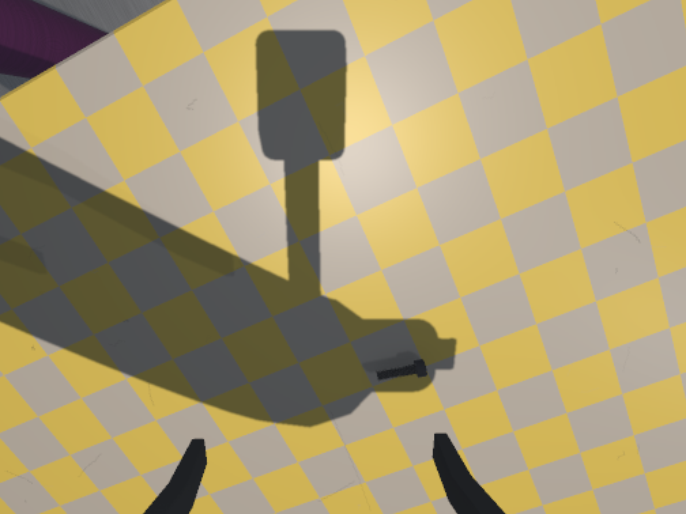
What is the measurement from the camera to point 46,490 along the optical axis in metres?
0.244

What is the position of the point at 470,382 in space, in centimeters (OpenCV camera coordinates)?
(7.2, 7.1, 22.9)

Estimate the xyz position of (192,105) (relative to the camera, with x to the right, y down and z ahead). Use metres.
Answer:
(-0.069, -0.070, 0.178)

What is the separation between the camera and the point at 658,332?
22.3 cm

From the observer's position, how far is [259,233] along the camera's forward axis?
19.7cm

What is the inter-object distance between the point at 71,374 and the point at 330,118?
7.98 inches

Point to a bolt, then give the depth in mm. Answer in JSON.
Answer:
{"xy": [404, 370], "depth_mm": 218}

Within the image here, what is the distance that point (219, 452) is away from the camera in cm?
23.9

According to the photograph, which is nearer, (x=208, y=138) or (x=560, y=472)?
(x=208, y=138)

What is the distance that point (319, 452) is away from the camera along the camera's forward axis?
24.1 cm

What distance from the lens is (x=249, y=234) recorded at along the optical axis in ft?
0.648

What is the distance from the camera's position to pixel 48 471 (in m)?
0.240

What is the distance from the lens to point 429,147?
7.40 inches

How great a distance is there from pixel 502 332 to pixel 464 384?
0.037m

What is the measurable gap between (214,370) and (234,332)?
28 millimetres

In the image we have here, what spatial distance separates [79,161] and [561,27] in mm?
225
